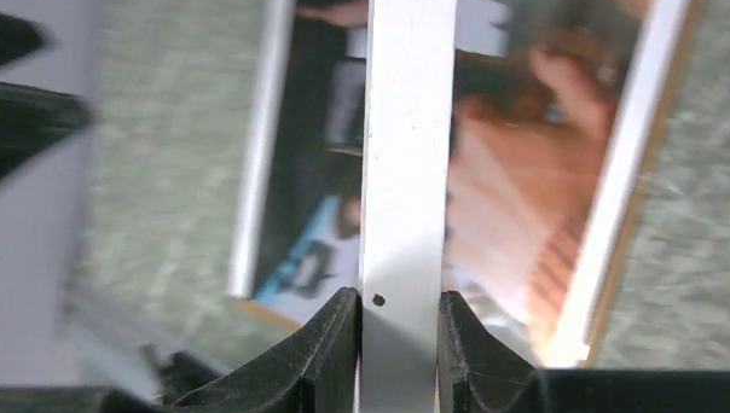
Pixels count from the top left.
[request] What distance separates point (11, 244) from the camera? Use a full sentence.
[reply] The camera depth at point (11, 244) is 585 mm.
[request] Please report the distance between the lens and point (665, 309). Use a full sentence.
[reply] The depth of point (665, 309) is 294 mm.
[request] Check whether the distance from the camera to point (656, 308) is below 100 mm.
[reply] No.
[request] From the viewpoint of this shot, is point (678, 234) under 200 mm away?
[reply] No.
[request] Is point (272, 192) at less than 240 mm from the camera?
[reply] No.
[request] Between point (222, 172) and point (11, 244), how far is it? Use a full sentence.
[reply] Going straight from point (11, 244) to point (222, 172) covers 268 mm.
